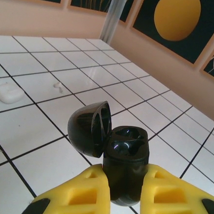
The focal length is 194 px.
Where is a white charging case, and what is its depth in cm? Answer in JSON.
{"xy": [9, 93], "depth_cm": 35.7}
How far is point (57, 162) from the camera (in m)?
0.307
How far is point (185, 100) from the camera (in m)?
0.770
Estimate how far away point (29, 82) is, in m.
0.437
